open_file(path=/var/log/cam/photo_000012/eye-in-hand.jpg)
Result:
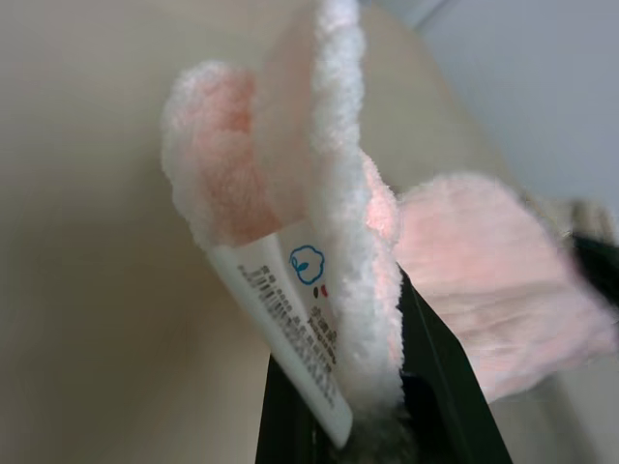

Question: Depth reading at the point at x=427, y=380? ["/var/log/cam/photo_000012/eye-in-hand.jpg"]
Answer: 5.9 cm

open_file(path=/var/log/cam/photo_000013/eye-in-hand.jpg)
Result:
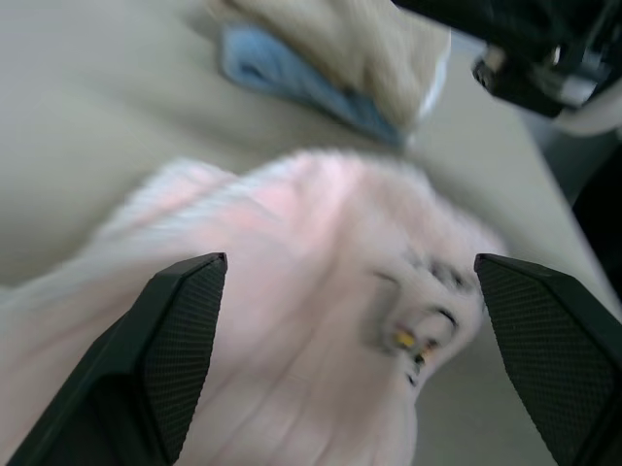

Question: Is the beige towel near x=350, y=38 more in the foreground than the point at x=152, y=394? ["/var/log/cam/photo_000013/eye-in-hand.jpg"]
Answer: no

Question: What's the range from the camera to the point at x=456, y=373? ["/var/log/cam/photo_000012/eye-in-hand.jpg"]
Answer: 6.2 cm

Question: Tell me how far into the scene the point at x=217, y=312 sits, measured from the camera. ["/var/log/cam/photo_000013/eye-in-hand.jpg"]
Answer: 9.8 cm

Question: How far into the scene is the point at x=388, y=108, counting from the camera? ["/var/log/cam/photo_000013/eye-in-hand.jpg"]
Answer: 27.4 cm

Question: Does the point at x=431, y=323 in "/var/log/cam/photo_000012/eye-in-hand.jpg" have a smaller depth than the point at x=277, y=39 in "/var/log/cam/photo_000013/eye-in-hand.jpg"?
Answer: yes

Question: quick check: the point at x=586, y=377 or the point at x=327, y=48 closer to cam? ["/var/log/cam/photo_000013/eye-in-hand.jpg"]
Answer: the point at x=586, y=377

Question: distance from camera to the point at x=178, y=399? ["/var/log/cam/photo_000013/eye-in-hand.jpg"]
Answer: 7.2 cm

